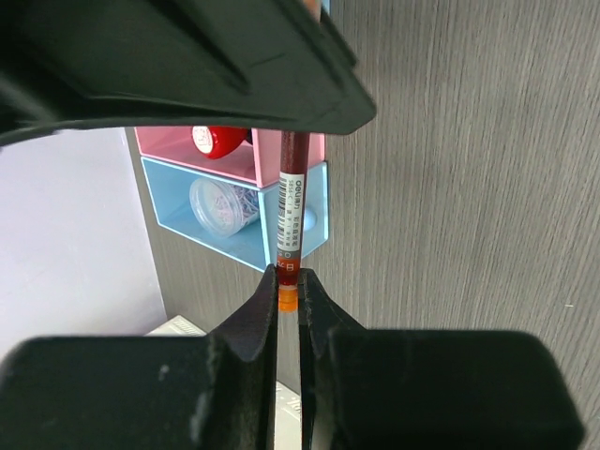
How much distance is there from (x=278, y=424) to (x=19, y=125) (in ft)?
1.40

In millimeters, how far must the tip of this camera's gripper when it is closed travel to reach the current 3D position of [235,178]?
143

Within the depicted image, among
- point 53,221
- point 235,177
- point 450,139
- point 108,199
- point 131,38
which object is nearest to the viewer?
point 131,38

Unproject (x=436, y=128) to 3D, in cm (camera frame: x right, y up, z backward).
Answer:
(8.8, 6.4, -23.8)

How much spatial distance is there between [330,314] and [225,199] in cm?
23.7

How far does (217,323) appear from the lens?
0.53 m

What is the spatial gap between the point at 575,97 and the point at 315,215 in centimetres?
18.0

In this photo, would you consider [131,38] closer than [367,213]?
Yes

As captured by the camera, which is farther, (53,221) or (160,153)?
(53,221)

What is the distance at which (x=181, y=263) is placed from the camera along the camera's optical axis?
21.06 inches

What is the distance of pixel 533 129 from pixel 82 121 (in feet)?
0.72

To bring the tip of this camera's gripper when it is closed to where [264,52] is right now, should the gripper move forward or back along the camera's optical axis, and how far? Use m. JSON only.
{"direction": "back", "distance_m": 0.064}

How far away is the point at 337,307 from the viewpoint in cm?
9.9

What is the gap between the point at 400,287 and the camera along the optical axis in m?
0.30

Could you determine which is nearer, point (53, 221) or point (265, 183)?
point (265, 183)

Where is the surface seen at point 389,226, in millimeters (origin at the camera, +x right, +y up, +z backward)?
(69, 1, -287)

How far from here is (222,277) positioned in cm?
47.4

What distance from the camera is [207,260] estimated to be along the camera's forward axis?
483mm

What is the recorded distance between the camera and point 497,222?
0.23m

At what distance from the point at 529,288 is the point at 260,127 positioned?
8.65 inches

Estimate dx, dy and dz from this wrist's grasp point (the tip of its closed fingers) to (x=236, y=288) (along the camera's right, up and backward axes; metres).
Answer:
(-0.077, -0.058, -0.312)

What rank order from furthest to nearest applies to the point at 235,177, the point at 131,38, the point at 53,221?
the point at 53,221
the point at 235,177
the point at 131,38

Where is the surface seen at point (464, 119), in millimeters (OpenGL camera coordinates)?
(101, 66, -225)

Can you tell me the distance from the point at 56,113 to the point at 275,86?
51 mm

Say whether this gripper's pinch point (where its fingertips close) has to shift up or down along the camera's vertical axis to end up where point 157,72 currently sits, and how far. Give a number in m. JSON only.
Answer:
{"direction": "up", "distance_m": 0.054}

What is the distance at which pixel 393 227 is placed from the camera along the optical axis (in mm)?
285

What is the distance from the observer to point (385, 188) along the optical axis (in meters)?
0.28
